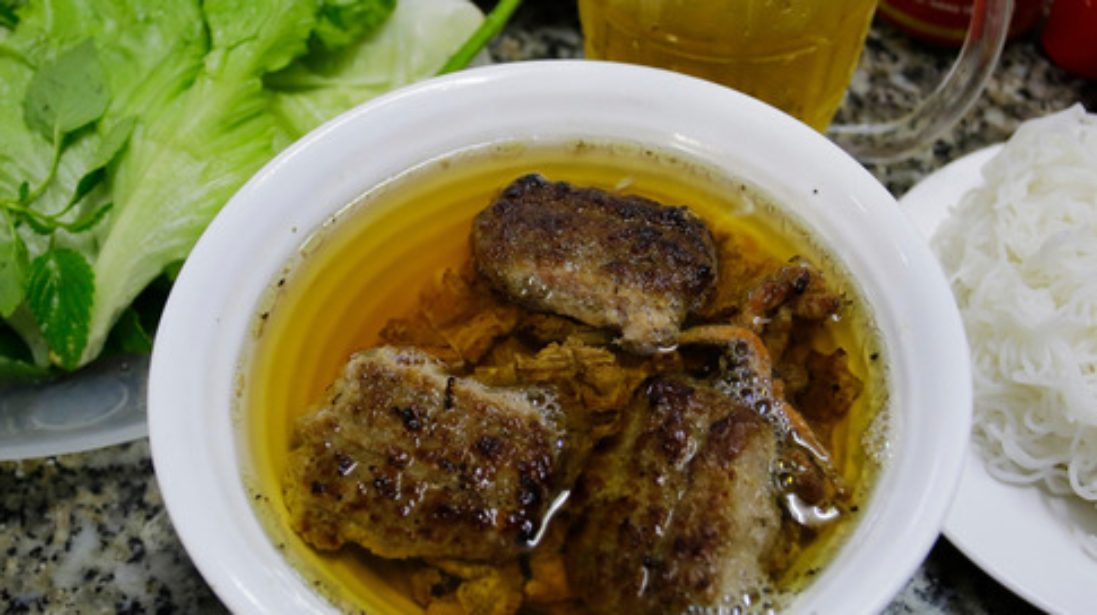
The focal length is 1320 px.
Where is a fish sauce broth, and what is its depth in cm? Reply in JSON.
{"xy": [399, 283], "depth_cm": 31.6}
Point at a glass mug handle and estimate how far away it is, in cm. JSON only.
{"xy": [980, 37], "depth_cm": 36.2}
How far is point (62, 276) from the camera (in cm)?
32.1
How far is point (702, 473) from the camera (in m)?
0.262
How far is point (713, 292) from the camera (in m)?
0.306
